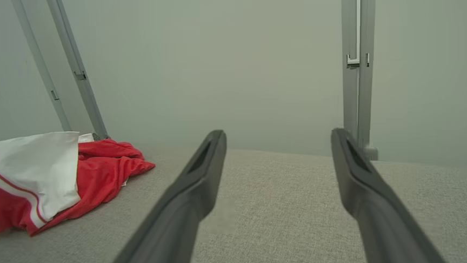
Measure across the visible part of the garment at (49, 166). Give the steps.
Physical size ≈ 13.3 cm
Edges: (44, 133), (58, 222)
Apparent size = √((58 − 44)² + (222 − 133)²) = 90 px
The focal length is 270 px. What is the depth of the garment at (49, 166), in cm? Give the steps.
Depth = focal length × physical size / apparent size = 270 × 13.3 / 90 = 39.9 cm
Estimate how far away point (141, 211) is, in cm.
37.1
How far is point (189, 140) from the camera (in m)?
0.91
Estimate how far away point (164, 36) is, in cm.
79.6
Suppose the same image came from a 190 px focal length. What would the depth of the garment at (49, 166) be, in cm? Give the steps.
Depth = focal length × physical size / apparent size = 190 × 13.3 / 90 = 28.1 cm
